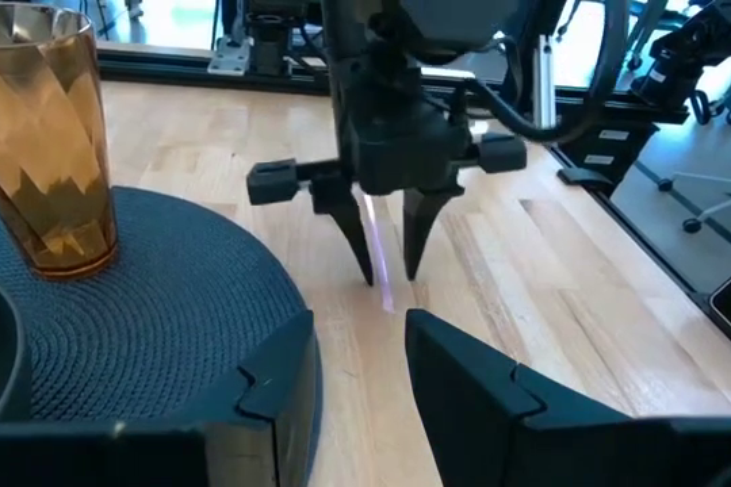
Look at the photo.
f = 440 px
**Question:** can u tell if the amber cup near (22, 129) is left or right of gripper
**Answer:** left

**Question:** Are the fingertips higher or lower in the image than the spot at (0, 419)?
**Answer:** higher

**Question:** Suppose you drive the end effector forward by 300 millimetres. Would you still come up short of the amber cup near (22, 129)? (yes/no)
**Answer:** no

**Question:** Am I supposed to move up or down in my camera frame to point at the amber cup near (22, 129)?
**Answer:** up

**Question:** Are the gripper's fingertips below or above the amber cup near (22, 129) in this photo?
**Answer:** below

